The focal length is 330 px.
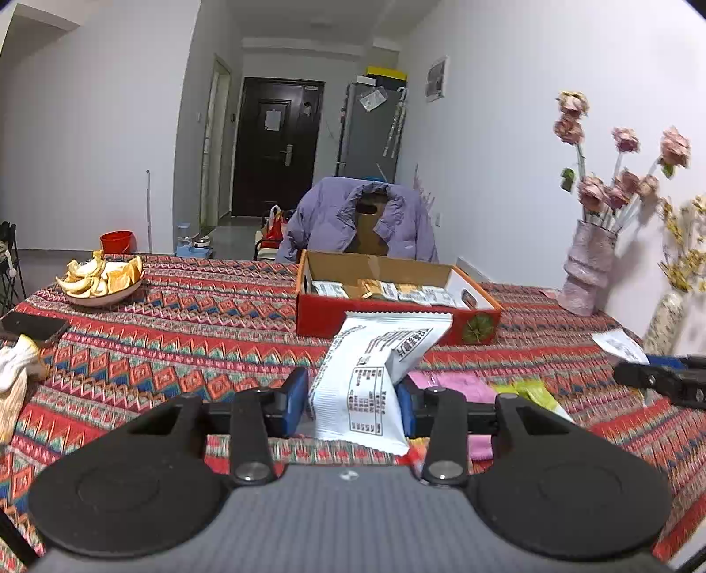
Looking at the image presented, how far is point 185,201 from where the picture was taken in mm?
2728

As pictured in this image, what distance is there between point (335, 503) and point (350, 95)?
3.203 metres

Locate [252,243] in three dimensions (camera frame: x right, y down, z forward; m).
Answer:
(-1.080, -0.462, 3.423)

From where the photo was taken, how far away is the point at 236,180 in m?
4.428

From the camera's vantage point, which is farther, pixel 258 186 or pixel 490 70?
pixel 258 186

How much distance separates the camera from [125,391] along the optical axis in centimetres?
29.5

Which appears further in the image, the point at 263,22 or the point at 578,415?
the point at 263,22

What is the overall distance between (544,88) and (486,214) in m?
0.674

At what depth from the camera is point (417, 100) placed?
2.470m

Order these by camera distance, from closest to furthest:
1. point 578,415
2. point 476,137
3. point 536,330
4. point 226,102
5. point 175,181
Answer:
1. point 578,415
2. point 536,330
3. point 476,137
4. point 175,181
5. point 226,102

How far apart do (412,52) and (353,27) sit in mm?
1049

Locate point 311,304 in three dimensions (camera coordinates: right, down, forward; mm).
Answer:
(-57, 24, 451)

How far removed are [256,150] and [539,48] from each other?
13.546 feet

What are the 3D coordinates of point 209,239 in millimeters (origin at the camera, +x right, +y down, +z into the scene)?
(-1449, -485, 3090)

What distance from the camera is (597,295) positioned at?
2.506ft

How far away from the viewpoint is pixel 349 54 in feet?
12.106

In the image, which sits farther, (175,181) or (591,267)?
(175,181)

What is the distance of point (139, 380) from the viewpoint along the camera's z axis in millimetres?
319

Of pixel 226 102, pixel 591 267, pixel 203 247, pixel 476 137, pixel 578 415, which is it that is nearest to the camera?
pixel 578 415

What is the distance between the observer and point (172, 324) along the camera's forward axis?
445 mm

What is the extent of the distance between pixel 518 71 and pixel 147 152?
2685 millimetres

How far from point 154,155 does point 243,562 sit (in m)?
2.956

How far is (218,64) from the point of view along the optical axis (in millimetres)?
2817
